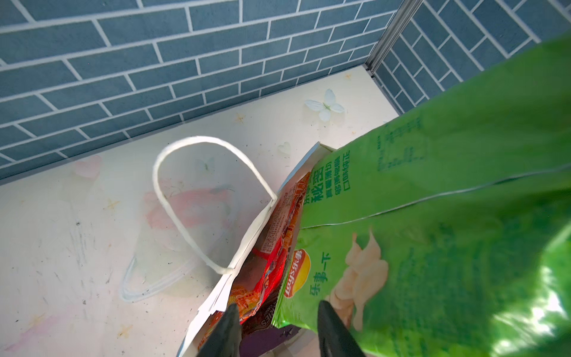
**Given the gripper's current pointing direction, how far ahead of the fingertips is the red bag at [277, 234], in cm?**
13.4

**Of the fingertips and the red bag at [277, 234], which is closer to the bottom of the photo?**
the fingertips

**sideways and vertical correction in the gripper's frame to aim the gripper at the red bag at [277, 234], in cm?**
left: 0.1, then down: 6.7

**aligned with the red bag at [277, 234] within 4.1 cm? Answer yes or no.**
no

